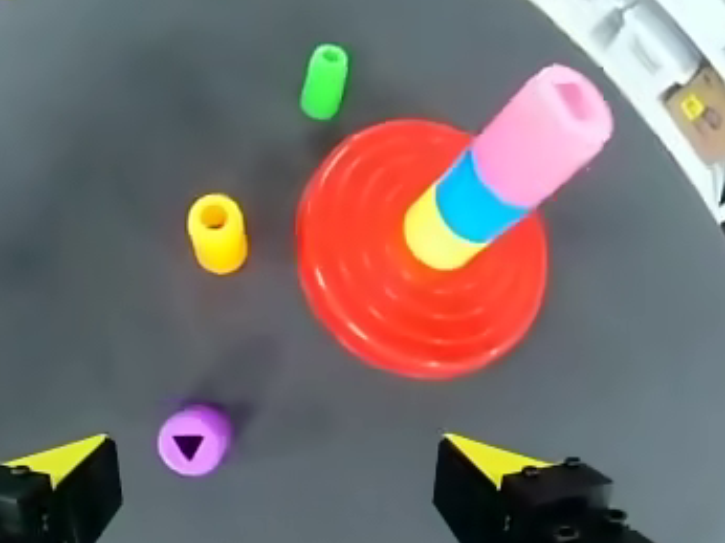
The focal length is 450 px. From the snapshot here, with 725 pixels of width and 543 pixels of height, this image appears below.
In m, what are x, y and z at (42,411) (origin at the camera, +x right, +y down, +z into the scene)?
(-0.193, 0.087, 0.210)

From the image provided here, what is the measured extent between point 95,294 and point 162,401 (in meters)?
0.080

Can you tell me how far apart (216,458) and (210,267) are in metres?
0.112

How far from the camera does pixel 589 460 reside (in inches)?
10.97

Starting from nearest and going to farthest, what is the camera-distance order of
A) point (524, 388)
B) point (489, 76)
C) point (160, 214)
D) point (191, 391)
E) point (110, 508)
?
point (110, 508) → point (191, 391) → point (160, 214) → point (524, 388) → point (489, 76)

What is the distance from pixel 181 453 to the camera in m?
0.178

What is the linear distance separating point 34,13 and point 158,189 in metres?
0.262

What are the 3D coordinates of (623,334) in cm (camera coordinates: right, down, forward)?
(21.4, 4.8, 31.3)

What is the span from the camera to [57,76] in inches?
10.62

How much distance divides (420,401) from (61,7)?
45.4cm

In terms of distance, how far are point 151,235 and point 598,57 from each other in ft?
5.182

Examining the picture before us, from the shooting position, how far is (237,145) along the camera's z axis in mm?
284

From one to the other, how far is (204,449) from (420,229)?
160 mm

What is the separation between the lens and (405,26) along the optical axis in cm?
34.9

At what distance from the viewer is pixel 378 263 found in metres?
0.256

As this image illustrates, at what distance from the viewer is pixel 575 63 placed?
1.279ft

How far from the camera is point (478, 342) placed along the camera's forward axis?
0.843ft

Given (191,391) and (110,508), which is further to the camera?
(191,391)

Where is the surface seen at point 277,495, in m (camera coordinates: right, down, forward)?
(-0.046, 0.131, 0.231)

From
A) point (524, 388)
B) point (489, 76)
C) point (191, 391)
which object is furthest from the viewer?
point (489, 76)

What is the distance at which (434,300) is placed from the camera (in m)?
0.257

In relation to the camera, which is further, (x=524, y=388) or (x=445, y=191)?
(x=524, y=388)

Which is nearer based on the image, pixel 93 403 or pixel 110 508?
pixel 110 508
